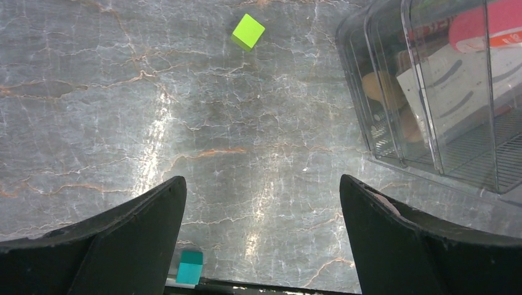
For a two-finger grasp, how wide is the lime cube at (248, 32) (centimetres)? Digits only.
2.5
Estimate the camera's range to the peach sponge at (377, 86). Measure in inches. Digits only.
10.9
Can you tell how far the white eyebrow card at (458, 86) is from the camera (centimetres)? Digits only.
19.1
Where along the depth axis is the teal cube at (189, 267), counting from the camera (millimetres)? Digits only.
293
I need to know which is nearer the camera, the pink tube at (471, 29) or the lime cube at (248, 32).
pink tube
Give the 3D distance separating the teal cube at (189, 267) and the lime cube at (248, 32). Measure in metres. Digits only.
0.260
